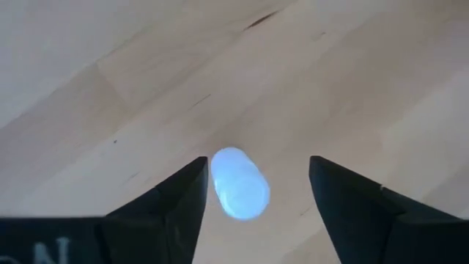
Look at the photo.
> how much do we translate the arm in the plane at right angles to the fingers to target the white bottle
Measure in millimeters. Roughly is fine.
Correction is 6 millimeters to the left and 21 millimeters down.
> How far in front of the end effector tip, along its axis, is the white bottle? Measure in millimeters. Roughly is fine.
Approximately 19 millimeters.
